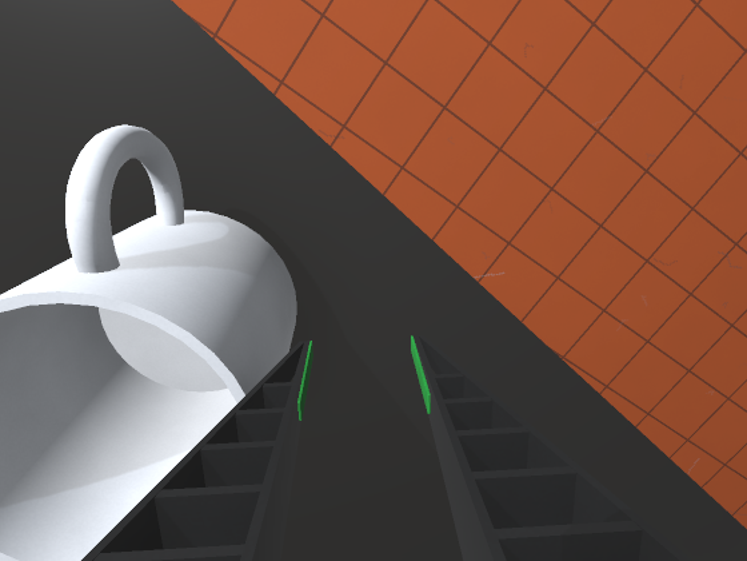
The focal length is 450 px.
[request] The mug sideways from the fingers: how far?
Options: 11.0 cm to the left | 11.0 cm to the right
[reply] 11.0 cm to the left
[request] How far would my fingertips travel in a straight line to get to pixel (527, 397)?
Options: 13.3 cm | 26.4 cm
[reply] 13.3 cm
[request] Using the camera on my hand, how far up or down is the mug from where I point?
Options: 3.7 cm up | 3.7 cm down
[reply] 3.7 cm down
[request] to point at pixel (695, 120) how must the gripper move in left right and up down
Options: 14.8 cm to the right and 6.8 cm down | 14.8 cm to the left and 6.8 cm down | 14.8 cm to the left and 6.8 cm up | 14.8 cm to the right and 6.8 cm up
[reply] 14.8 cm to the right and 6.8 cm up
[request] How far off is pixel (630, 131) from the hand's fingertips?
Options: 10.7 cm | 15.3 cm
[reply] 15.3 cm
